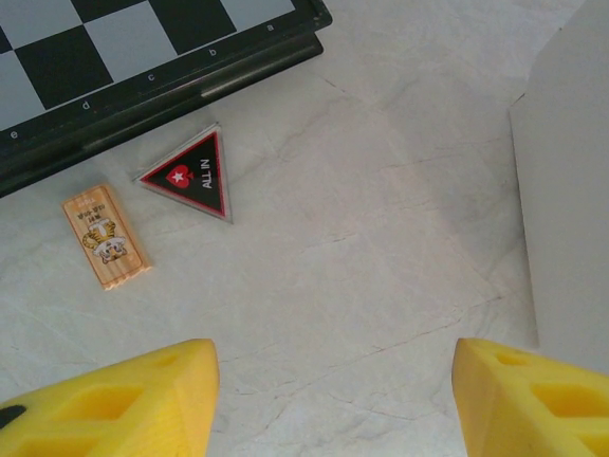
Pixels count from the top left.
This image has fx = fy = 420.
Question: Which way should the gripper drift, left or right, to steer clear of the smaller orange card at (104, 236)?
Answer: Right.

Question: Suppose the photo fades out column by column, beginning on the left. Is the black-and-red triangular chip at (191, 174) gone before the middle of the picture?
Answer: Yes.

